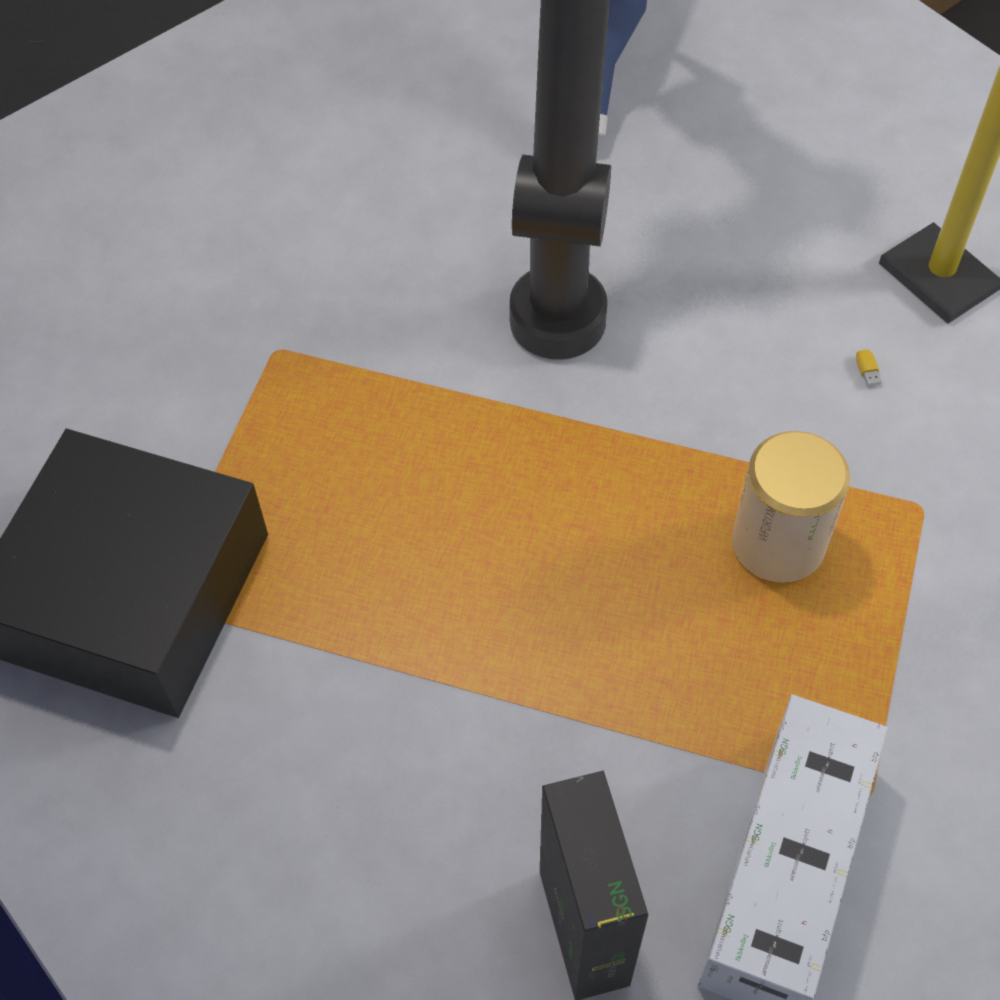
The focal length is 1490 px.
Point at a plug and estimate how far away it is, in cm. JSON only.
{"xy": [868, 367], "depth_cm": 125.9}
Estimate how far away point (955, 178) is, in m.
1.383
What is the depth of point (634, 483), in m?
1.213
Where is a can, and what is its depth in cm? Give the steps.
Location: (789, 506)
Edge pixels: (742, 495), (837, 518)
Apparent size = sqrt((837 - 742)^2 + (518 - 495)^2) = 98 px
Physical size: about 7.1 cm
Distance = focal length * physical size / apparent size = 1490 * 7.1 / 98 = 107.9 cm
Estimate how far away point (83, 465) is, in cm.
113.4
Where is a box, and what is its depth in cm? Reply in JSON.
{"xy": [590, 885], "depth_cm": 86.6}
